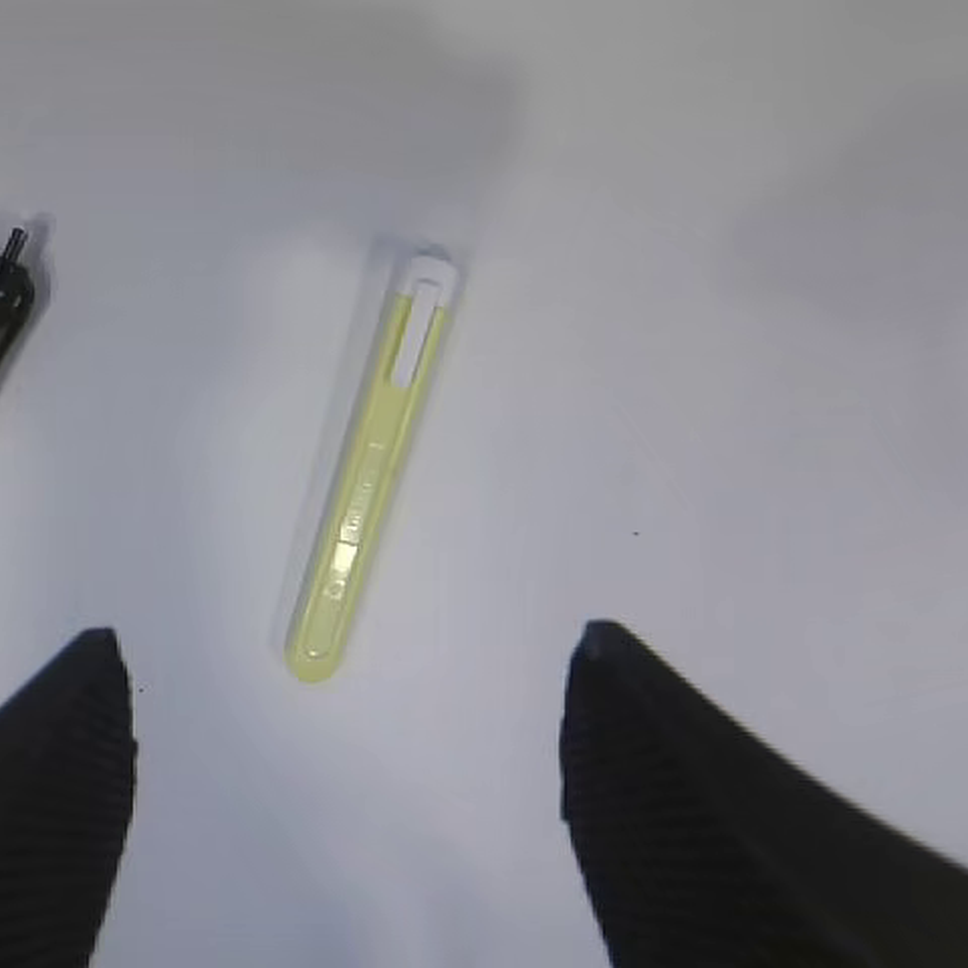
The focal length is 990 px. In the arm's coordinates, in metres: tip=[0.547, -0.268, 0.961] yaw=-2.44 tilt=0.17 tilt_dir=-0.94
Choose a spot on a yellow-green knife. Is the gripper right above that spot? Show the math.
Yellow-green knife: at (372, 464)
Where the gripper would land: (322, 387)
Offset right in the picture ≈ 0.014 m
Offset up in the picture ≈ -0.021 m
Picture right, in the arm's axes = (cos(yaw), sin(yaw)) = (cos(-2.44), sin(-2.44)) = (-0.764, -0.645)
Picture up, in the arm's axes = (-sin(yaw), cos(yaw)) = (0.645, -0.764)
Move = offset right · picture right + offset up · picture up = 0.014 · (-0.764, -0.645) + (-0.021) · (0.645, -0.764) = (-0.024, 0.007) m
Target = tip + move = (0.547, -0.268) + (-0.024, 0.007) = (0.523, -0.261) m
Length of the move = √((-0.024)² + 0.007²) = 0.025 m
Lined up (within 0.02 m)? 0.025 ≥ 0.02, so no
